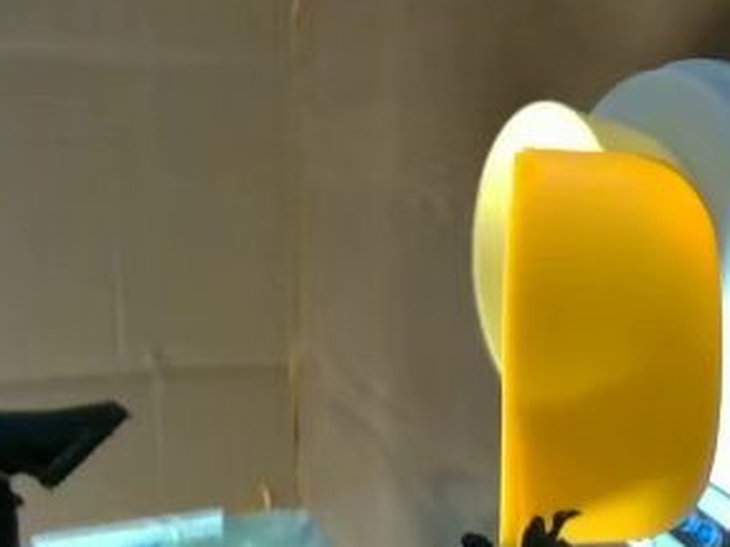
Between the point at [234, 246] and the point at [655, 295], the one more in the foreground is the point at [655, 295].
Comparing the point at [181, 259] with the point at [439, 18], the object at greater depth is the point at [181, 259].
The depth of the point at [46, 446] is 46.8 centimetres.
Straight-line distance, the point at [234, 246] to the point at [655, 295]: 98.9 centimetres.
